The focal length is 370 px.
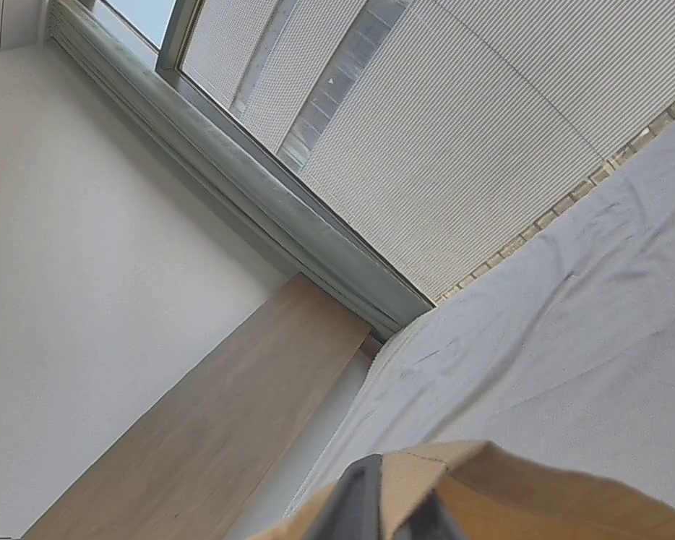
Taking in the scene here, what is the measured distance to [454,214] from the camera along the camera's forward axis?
125.1 centimetres

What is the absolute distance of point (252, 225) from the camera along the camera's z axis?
154.5cm

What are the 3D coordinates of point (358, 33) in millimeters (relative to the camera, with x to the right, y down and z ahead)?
(53, -786, 1121)

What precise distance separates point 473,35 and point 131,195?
4.660 feet

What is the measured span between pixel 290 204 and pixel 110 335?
78.1 centimetres

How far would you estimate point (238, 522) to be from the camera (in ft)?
3.066

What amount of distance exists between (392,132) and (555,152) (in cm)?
54.2

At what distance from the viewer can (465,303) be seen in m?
1.091

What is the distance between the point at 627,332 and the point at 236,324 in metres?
1.253

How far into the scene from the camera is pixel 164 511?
0.859 metres

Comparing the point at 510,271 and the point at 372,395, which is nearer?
the point at 510,271

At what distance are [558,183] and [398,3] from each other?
757 mm

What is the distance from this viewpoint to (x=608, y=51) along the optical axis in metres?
0.776

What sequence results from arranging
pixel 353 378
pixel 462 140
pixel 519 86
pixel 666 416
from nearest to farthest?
pixel 666 416, pixel 519 86, pixel 462 140, pixel 353 378

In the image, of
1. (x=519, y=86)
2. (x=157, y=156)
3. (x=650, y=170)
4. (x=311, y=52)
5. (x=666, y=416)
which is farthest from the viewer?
(x=157, y=156)

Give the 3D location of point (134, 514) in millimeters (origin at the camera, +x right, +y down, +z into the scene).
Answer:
(-546, 631, 823)

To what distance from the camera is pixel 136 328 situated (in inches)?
46.82

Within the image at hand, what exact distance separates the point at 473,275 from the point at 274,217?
0.775 meters

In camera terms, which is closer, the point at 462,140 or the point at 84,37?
the point at 462,140

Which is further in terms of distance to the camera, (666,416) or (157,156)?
(157,156)

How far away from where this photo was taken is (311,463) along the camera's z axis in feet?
3.767

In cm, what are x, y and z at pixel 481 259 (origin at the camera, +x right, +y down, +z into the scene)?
(50.6, -3.8, 125.9)

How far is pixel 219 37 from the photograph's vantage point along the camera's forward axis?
1406 mm
